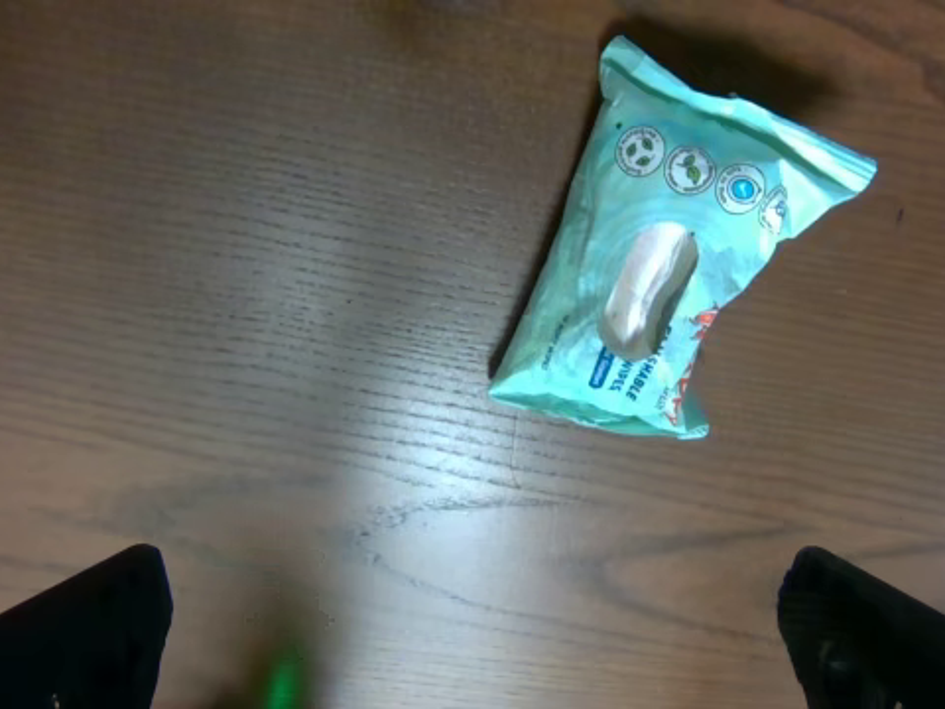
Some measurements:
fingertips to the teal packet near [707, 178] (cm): 13.7
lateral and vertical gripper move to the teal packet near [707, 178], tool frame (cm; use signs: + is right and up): (6.7, 3.8)
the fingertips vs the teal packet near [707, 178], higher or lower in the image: lower
